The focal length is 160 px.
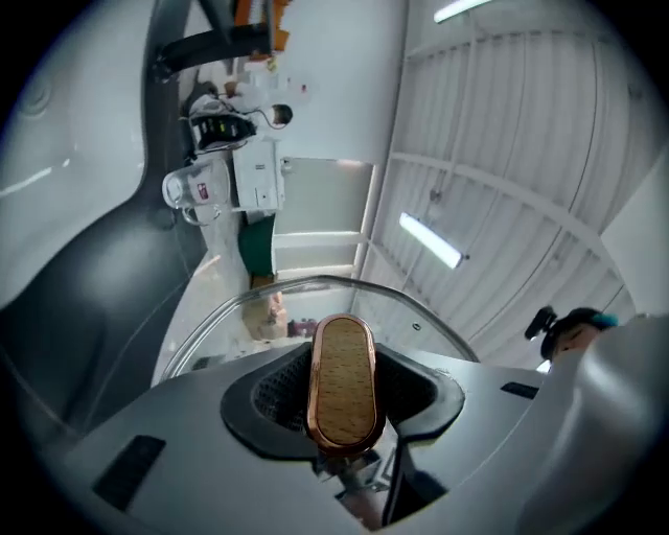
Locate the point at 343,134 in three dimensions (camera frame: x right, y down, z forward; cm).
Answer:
(5.7, -227.3, 227.0)

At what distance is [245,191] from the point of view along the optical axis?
1.983 m

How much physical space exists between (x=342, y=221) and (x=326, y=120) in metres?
1.985

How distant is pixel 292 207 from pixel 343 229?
1254 millimetres

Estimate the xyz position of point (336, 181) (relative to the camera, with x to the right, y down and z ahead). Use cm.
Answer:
(-7.7, -164.0, 285.1)

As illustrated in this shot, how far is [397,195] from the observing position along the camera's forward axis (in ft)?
9.251

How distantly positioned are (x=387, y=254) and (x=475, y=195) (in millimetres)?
2081

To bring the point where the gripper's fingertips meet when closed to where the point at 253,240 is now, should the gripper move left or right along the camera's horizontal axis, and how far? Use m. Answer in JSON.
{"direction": "left", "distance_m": 1.419}

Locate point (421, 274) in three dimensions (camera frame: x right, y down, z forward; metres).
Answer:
(1.347, 0.140, 2.442)

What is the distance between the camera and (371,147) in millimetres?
2536

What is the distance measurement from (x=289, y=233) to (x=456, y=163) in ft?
10.256

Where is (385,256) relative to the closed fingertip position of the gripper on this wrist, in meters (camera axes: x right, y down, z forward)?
(0.949, -0.251, 3.169)

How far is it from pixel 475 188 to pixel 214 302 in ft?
10.643

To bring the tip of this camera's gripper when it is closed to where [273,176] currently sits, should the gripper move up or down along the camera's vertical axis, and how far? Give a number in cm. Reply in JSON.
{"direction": "up", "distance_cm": 133.2}

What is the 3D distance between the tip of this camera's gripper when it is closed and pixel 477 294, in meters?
2.161

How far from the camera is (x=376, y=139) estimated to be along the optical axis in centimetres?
244.0

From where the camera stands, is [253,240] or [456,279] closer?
[456,279]

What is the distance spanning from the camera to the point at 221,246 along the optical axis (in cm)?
174.2

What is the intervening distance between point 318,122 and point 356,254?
301.3cm

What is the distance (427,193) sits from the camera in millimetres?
2134

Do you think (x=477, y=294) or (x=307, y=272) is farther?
(x=307, y=272)

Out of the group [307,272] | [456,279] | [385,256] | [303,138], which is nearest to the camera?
[456,279]

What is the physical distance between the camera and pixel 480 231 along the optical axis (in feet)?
4.684

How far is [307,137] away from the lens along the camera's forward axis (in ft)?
7.127

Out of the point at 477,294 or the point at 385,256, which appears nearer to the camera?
the point at 477,294

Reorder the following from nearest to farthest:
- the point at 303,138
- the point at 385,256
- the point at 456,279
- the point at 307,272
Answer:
the point at 456,279, the point at 303,138, the point at 385,256, the point at 307,272

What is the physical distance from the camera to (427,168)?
2.018m
